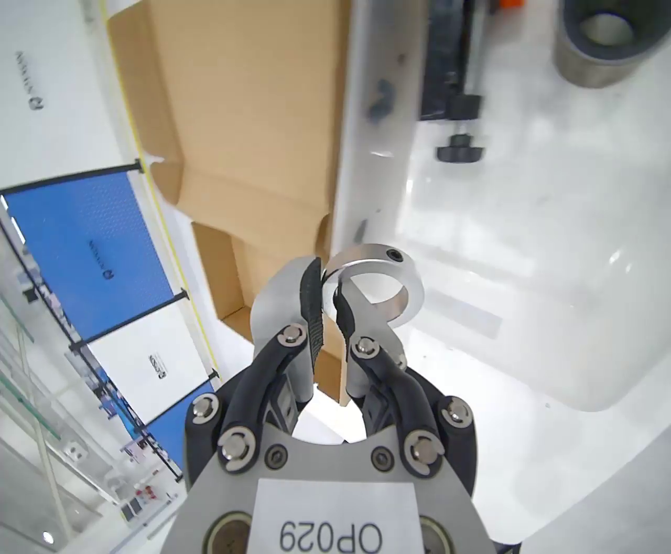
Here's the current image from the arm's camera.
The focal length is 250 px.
the cardboard box at (237, 104) depth value (centimetres) = 25.3
the spot at pixel (565, 264) distance to camera (centimetres) = 18.7
the spot at pixel (409, 16) distance to camera (centimetres) = 14.9
